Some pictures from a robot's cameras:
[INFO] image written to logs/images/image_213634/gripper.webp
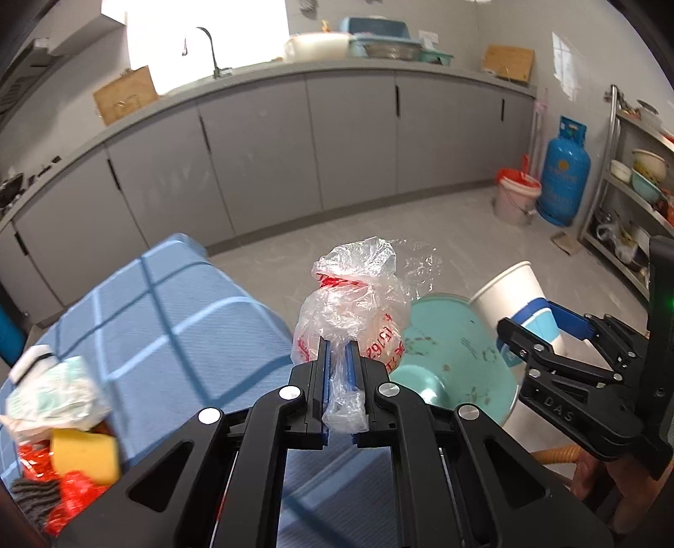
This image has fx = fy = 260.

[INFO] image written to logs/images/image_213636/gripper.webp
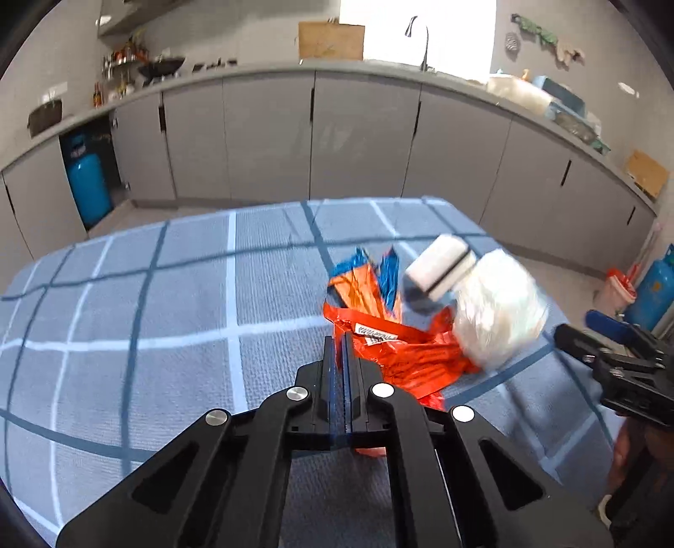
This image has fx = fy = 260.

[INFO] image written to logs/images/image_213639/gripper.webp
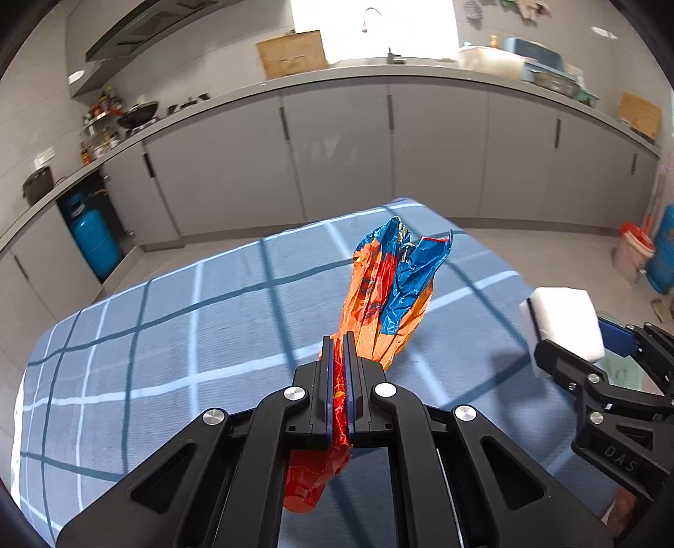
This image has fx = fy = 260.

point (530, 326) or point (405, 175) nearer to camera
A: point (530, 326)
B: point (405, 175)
A
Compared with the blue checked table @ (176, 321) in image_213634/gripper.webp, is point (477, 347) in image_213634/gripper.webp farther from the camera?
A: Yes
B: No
A
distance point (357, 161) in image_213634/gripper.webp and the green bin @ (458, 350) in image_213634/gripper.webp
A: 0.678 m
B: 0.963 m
B
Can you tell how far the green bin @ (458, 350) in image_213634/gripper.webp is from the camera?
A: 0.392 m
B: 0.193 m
A
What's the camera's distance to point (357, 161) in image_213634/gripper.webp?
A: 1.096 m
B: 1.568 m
A
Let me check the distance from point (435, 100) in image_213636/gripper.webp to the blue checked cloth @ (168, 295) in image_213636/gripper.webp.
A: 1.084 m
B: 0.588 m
A
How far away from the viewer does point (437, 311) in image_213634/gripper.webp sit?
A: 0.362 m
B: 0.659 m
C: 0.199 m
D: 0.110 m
A
